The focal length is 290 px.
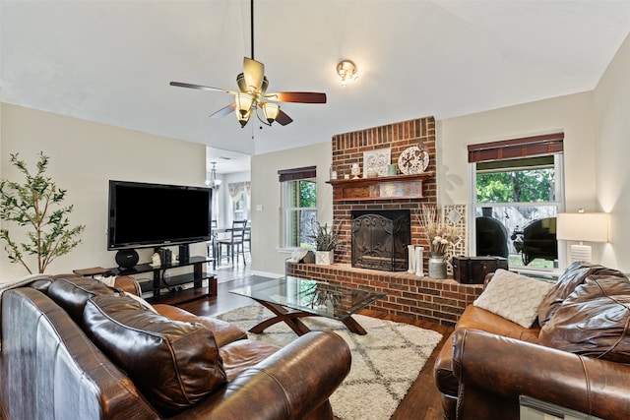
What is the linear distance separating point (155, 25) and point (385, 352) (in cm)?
369

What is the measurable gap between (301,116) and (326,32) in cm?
147

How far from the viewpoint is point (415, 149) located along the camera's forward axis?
153 inches

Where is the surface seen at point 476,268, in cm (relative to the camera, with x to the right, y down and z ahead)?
(176, 63, 316)

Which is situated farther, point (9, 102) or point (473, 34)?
point (9, 102)

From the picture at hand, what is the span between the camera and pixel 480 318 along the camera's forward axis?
6.79ft

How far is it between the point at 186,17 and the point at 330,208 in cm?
311

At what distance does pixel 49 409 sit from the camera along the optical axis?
40.1 inches

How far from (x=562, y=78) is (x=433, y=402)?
3.22 meters

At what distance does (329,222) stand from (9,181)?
3.96 meters

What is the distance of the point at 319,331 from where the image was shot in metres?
1.37

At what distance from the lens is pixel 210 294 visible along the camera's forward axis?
4305 millimetres

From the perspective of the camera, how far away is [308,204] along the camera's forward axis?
5301 millimetres

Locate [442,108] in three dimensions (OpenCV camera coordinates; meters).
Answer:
(1.59, -1.27, 3.64)

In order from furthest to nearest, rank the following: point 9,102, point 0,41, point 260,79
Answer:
point 9,102 → point 0,41 → point 260,79

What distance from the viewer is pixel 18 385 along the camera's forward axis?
55.1 inches

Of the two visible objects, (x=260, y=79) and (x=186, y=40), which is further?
(x=186, y=40)

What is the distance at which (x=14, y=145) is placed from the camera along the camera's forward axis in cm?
322

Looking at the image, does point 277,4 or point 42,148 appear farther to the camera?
point 42,148

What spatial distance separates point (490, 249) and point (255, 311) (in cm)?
297

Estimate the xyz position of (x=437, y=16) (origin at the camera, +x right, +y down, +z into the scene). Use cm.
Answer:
(109, -173, 259)

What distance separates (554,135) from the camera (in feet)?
10.3

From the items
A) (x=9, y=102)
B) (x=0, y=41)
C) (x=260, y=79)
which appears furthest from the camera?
(x=9, y=102)
